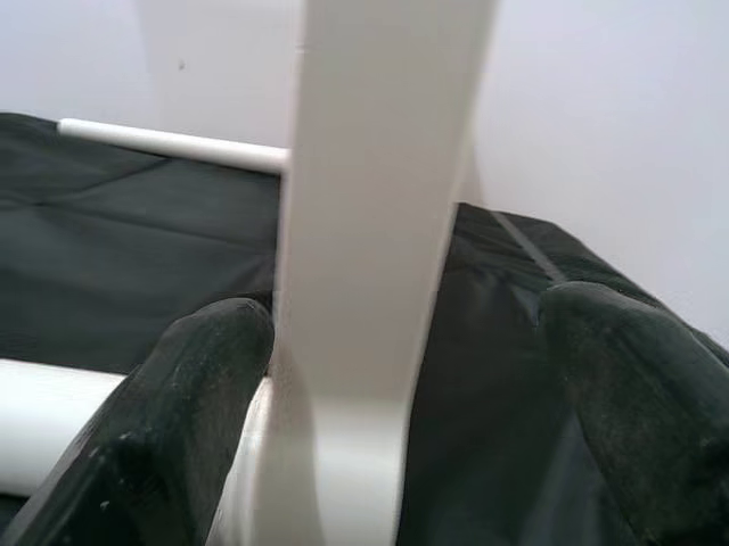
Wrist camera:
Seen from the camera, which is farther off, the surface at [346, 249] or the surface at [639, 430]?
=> surface at [346, 249]
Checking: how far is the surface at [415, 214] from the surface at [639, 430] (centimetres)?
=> 5.6
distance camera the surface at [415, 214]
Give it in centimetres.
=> 9.9
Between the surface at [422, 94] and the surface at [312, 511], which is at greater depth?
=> surface at [312, 511]
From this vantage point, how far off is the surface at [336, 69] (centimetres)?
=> 8.7
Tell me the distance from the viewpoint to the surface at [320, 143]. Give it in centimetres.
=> 9.3
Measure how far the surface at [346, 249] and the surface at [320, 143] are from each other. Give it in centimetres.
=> 2.2
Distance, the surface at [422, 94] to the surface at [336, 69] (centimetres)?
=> 1.7
